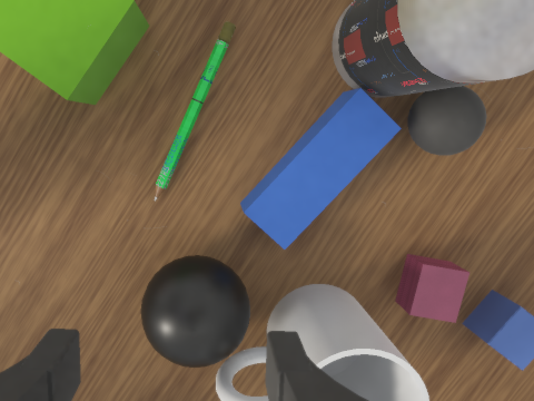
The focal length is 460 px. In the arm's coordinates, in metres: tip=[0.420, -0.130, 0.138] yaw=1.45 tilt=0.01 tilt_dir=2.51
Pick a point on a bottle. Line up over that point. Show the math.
Bottle: at (446, 41)
Spot straight below the gripper: (193, 227)
Gap right in the image ~ 0.097 m
Gap up in the image ~ 0.100 m
Image right, in the arm's axes = (cos(yaw), sin(yaw)) = (cos(1.45), sin(1.45)) = (0.121, 0.993)
Image up, in the arm's axes = (-sin(yaw), cos(yaw)) = (-0.993, 0.121)
Move = gap right * image right + gap up * image up = 0.097 * (0.121, 0.993) + 0.100 * (-0.993, 0.121) = (-0.088, 0.108) m
Target = tip + move = (0.420, -0.130) + (-0.088, 0.108) = (0.332, -0.022) m
Length of the move = sqrt((-0.088)**2 + 0.108**2) = 0.139 m
Lined up before the move (within 0.02 m)? 0.139 >= 0.02, so no
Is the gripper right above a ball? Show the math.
Ball: at (195, 311)
Spot straight below the gripper: (193, 227)
Gap right in the image ~ 0.003 m
Gap up in the image ~ -0.032 m
Image right, in the arm's axes = (cos(yaw), sin(yaw)) = (cos(1.45), sin(1.45)) = (0.121, 0.993)
Image up, in the arm's axes = (-sin(yaw), cos(yaw)) = (-0.993, 0.121)
Move = gap right * image right + gap up * image up = 0.003 * (0.121, 0.993) + (-0.032) * (-0.993, 0.121) = (0.032, -0.001) m
Target = tip + move = (0.420, -0.130) + (0.032, -0.001) = (0.452, -0.131) m
Length of the move = sqrt(0.032**2 + (-0.001)**2) = 0.032 m
Lined up (within 0.02 m)? 0.032 >= 0.02, so no
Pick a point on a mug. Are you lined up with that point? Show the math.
Mug: at (329, 340)
Spot straight below the gripper: (193, 227)
Gap right in the image ~ 0.073 m
Gap up in the image ~ -0.040 m
Image right, in the arm's axes = (cos(yaw), sin(yaw)) = (cos(1.45), sin(1.45)) = (0.121, 0.993)
Image up, in the arm's axes = (-sin(yaw), cos(yaw)) = (-0.993, 0.121)
Move = gap right * image right + gap up * image up = 0.073 * (0.121, 0.993) + (-0.040) * (-0.993, 0.121) = (0.049, 0.068) m
Target = tip + move = (0.420, -0.130) + (0.049, 0.068) = (0.469, -0.062) m
Length of the move = sqrt(0.049**2 + 0.068**2) = 0.084 m
Lined up (within 0.02 m)? 0.084 >= 0.02, so no
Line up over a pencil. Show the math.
Pencil: at (195, 107)
Spot straight below the gripper: (193, 227)
Gap right in the image ~ 0.001 m
Gap up in the image ~ 0.079 m
Image right, in the arm's axes = (cos(yaw), sin(yaw)) = (cos(1.45), sin(1.45)) = (0.121, 0.993)
Image up, in the arm's axes = (-sin(yaw), cos(yaw)) = (-0.993, 0.121)
Move = gap right * image right + gap up * image up = 0.001 * (0.121, 0.993) + 0.079 * (-0.993, 0.121) = (-0.078, 0.011) m
Target = tip + move = (0.420, -0.130) + (-0.078, 0.011) = (0.342, -0.119) m
Length of the move = sqrt((-0.078)**2 + 0.011**2) = 0.079 m
Lined up before the move (within 0.02 m)? 0.079 >= 0.02, so no
